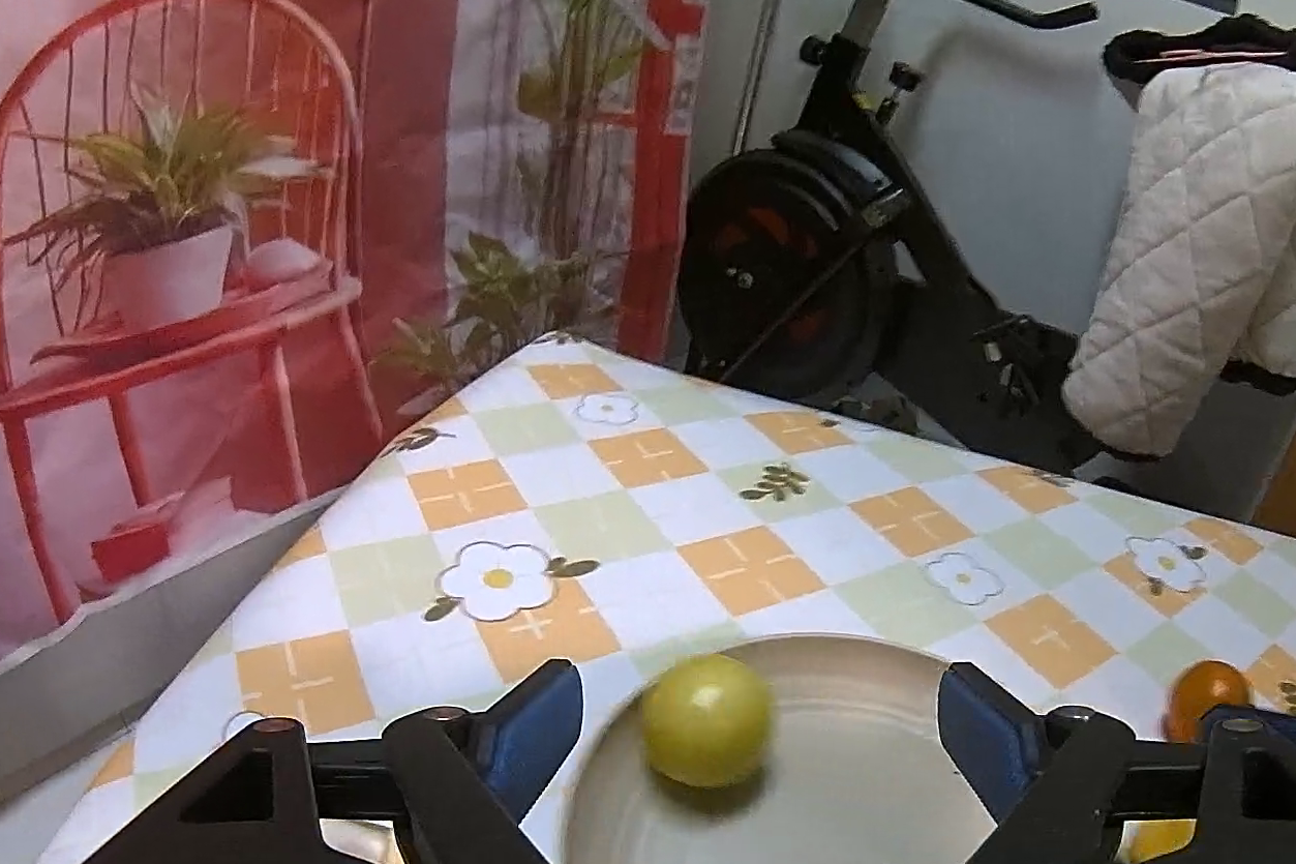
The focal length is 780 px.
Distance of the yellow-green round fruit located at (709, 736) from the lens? Roughly 0.248m.
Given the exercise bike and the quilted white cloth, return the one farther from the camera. The exercise bike.
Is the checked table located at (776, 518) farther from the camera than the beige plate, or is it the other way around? The checked table.
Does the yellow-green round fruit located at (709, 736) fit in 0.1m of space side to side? Yes.
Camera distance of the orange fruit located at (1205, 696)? Roughly 0.301m.
